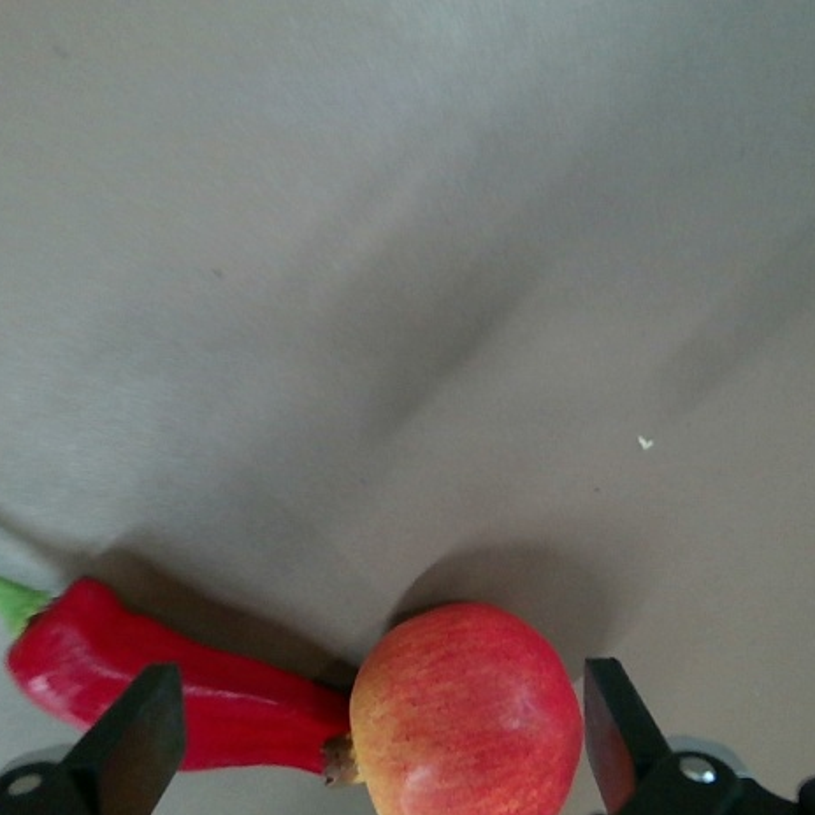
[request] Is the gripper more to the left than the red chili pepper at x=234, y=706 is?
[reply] No.
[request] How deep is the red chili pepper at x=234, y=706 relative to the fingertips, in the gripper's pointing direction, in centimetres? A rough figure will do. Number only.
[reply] 6
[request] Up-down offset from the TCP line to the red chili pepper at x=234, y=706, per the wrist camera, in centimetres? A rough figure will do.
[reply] down by 5
